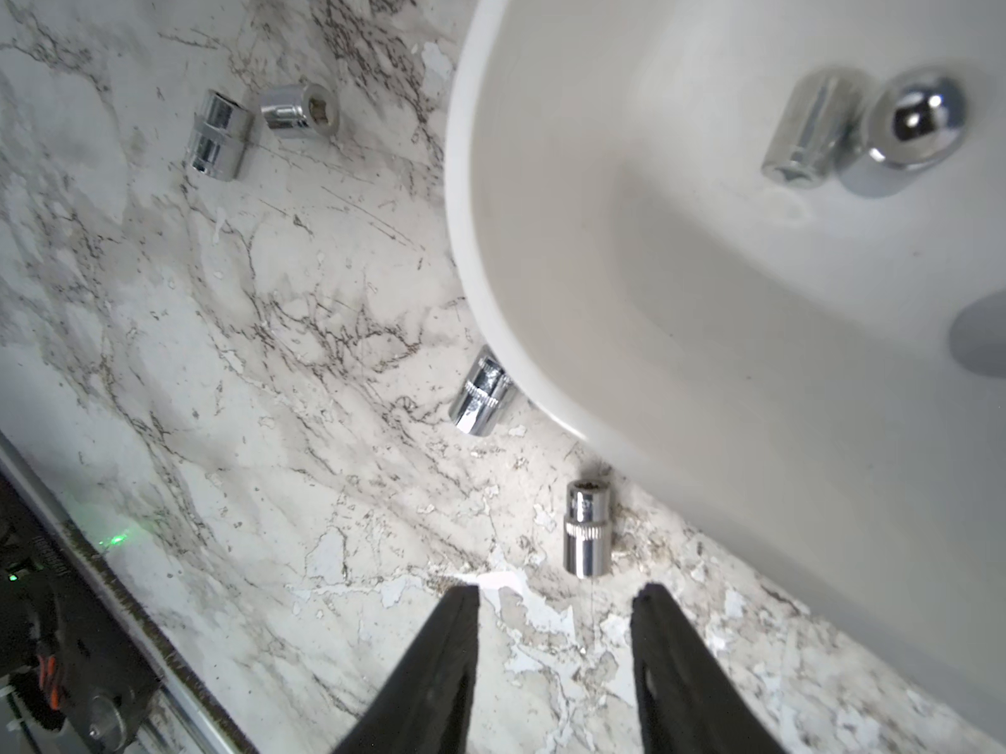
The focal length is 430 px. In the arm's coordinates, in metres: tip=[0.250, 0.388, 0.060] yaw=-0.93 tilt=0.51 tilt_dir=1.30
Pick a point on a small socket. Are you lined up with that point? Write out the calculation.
Small socket: at (583, 528)
Going straight down, the gripper lands at: (585, 539)
Gap right in the picture ~ -0.001 m
Gap up in the picture ~ 0.003 m
Picture right, in the arm's axes = (cos(yaw), sin(yaw)) = (cos(-0.93), sin(-0.93)) = (0.598, -0.802)
Picture up, in the arm's axes = (-sin(yaw), cos(yaw)) = (0.802, 0.598)
Move = gap right * picture right + gap up * picture up = -0.001 * (0.598, -0.802) + 0.003 * (0.802, 0.598) = (0.002, 0.003) m
Goal = tip + move = (0.250, 0.388) + (0.002, 0.003) = (0.252, 0.391) m
Distance to move = sqrt(0.002**2 + 0.003**2) = 0.004 m
Lined up (within 0.02 m)? 0.004 < 0.02, so yes
